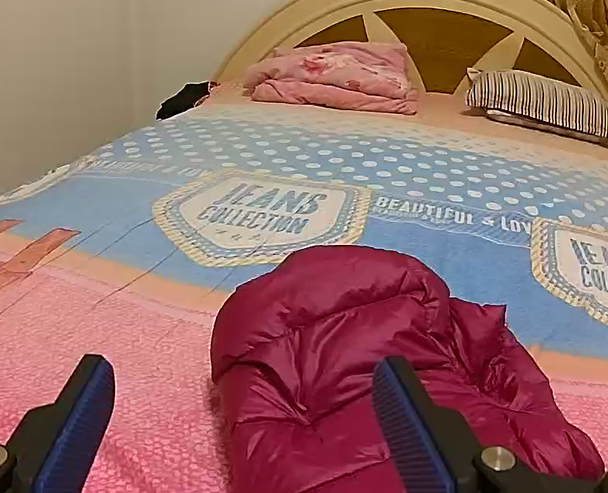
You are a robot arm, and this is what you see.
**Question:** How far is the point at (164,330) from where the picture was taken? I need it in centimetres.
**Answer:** 43.3 centimetres

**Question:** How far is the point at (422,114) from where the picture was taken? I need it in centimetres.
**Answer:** 141.0 centimetres

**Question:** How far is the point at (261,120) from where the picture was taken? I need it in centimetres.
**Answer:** 120.9 centimetres

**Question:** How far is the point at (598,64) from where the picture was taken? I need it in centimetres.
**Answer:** 147.2 centimetres

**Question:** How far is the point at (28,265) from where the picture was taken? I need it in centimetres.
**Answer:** 51.0 centimetres

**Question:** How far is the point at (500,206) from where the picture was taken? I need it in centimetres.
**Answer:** 78.3 centimetres

